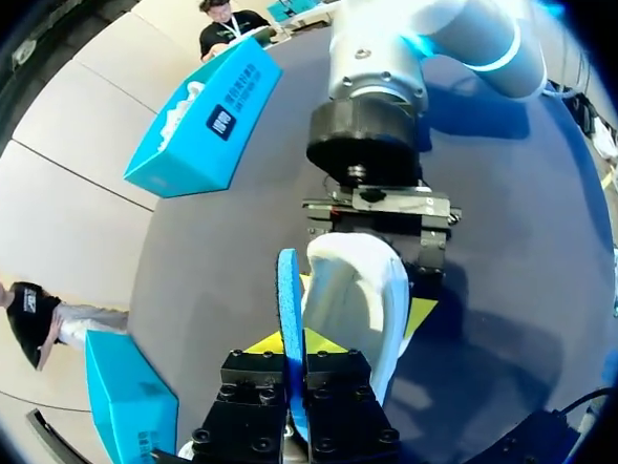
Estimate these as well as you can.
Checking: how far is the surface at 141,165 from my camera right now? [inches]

12.4 inches

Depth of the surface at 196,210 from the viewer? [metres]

0.403 metres

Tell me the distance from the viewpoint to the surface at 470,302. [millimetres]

160 millimetres

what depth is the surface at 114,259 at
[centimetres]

115.4 centimetres

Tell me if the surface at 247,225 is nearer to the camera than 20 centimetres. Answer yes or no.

no

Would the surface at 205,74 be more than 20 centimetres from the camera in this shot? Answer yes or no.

yes

